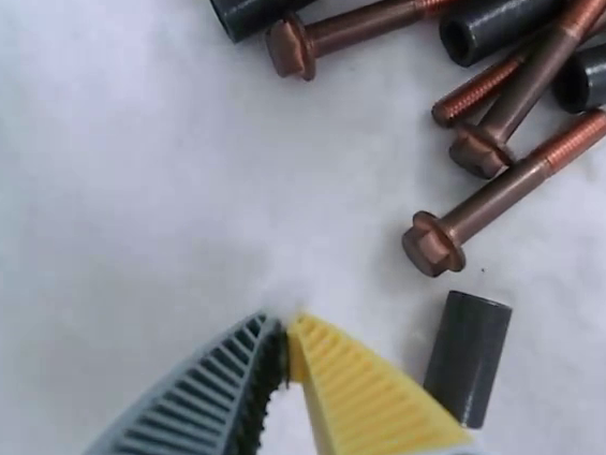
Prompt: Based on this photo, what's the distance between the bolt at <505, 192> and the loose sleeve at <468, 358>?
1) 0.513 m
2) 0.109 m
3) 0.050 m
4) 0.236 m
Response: 3

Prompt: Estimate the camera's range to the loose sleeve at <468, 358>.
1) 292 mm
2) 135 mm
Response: 2

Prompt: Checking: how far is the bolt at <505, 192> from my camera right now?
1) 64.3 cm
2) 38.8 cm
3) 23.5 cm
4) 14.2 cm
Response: 4

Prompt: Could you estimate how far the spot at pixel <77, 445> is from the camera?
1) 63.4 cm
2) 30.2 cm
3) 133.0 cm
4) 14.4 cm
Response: 4

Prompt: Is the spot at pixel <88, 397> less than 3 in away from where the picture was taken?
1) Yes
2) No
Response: 2

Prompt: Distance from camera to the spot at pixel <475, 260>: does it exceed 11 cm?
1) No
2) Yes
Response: 2

